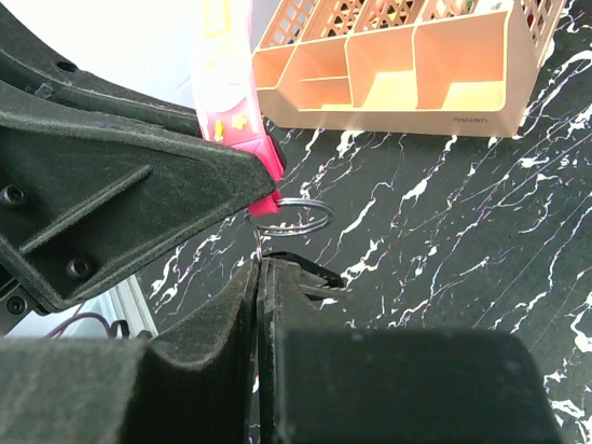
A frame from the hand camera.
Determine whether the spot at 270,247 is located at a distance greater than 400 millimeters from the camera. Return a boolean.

True

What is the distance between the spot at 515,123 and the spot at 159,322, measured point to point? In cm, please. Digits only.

50.4

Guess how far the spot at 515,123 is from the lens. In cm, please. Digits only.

37.7

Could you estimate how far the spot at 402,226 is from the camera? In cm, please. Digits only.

41.5

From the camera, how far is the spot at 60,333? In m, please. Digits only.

0.762

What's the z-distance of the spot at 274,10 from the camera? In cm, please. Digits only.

67.6

